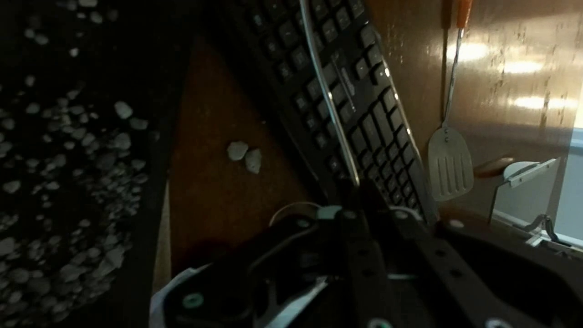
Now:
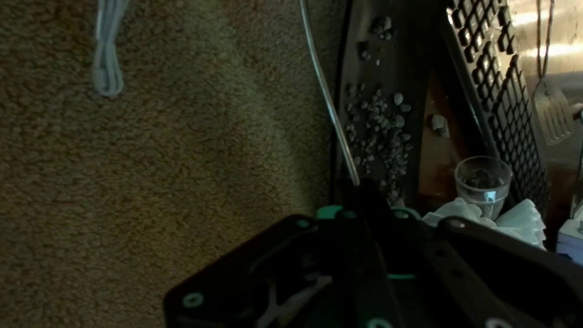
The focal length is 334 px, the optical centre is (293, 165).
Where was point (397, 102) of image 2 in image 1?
[121, 113]
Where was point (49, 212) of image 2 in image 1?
out of view
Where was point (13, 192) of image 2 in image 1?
out of view
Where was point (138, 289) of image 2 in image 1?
out of view
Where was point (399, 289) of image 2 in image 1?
on the gripper
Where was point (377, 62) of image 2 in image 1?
[72, 51]
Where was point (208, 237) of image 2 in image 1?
out of view
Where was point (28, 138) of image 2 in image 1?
out of view
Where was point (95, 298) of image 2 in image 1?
out of view
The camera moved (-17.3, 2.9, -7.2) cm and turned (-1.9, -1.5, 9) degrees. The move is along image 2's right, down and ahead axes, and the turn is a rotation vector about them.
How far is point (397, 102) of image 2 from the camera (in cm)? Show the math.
In image 1: (121, 113)
Lens distortion: small
Without the rotation = (121, 113) rotated by (1.9, 1.5, -9) degrees = (124, 129)
Shift in x = 124 - 397 = -273 px
Pixels from centre = 124 - 293 = -169 px
Depth = (focal length × move right - pixels from centre × move ahead) / shift = (334 × (-17.3) - (-169) × (-7.2)) / (-273) = (-5778.2 - 1216.8) / (-273) = -6995 / (-273) = 25.6 cm
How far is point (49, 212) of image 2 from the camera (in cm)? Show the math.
In image 1: out of view, so can't triangulate
Estimated depth ≈ 13.7 cm
